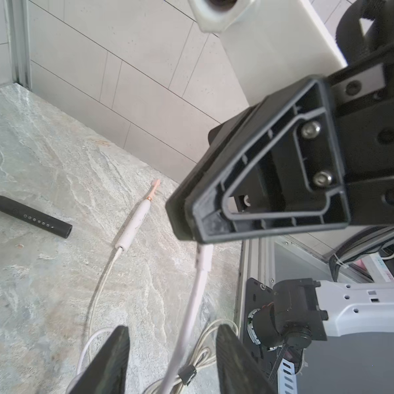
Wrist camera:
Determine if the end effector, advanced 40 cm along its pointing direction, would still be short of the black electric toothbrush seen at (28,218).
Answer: Nope
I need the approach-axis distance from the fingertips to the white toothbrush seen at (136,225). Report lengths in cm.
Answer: 30.6
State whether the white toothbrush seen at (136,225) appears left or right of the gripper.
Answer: left
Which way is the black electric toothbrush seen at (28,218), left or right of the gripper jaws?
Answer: left
